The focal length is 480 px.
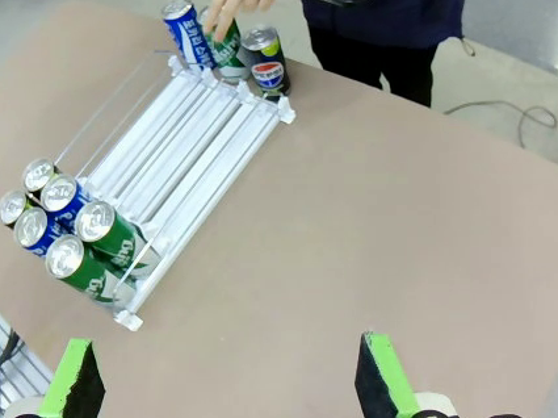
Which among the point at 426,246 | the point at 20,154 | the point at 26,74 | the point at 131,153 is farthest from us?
the point at 26,74

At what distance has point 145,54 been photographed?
0.824m

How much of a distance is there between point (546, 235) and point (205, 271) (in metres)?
0.439

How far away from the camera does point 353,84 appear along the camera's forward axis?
0.693 metres

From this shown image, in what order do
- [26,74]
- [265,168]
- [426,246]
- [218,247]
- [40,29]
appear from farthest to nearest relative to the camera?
[40,29]
[26,74]
[265,168]
[218,247]
[426,246]

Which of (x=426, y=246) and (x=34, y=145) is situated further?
(x=34, y=145)

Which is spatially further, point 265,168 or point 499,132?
point 499,132

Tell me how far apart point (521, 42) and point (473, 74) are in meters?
0.309

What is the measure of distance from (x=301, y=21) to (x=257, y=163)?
1.569 meters

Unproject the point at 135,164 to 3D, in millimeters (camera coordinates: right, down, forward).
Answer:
(-217, -67, 703)

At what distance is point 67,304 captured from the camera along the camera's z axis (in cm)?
62.8

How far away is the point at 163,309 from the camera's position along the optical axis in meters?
0.596

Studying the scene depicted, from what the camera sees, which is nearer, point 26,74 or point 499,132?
point 26,74

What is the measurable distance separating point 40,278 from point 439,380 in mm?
571

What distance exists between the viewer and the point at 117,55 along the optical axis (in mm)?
842

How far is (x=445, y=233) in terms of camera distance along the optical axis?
1.860 feet

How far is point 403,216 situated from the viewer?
1.928ft

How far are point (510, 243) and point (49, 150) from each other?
0.740 metres

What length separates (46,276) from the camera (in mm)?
655

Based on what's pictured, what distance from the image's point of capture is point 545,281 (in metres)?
0.513

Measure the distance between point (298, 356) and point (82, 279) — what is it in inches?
10.33

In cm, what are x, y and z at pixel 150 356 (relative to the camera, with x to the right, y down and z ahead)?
(-16.0, 18.8, 57.0)

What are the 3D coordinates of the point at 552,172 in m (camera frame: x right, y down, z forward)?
(0.367, -0.046, 0.569)
